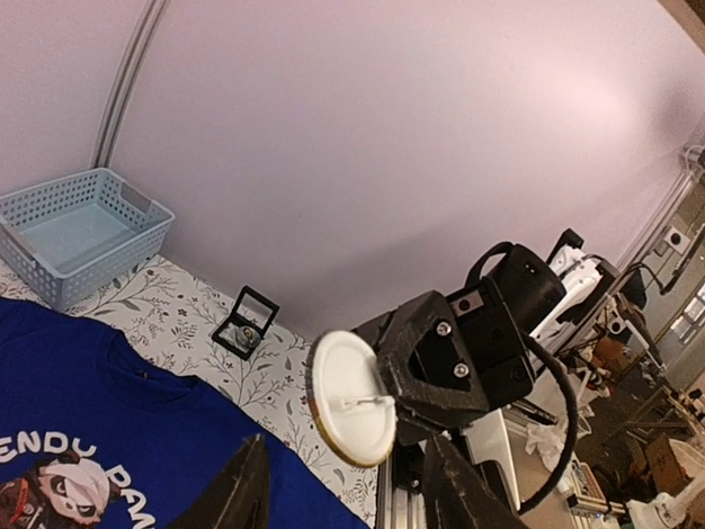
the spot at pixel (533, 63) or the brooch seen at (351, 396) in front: the brooch seen at (351, 396)
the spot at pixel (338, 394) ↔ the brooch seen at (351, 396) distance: 0.6 cm
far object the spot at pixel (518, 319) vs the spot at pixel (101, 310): the spot at pixel (101, 310)
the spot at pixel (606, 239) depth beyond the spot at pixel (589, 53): 13.7 cm
